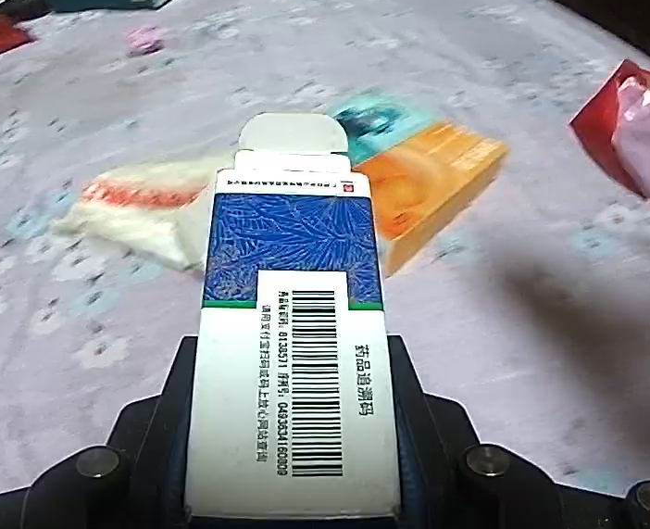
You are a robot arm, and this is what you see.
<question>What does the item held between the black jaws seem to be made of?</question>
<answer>It seems to be made of thin cardboard.</answer>
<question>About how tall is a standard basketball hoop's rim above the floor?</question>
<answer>About 3 metres (10 feet)</answer>
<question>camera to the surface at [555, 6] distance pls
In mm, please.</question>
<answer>539 millimetres</answer>
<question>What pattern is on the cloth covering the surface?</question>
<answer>Small flowers</answer>
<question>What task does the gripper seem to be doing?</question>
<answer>Holding up a medicine box</answer>
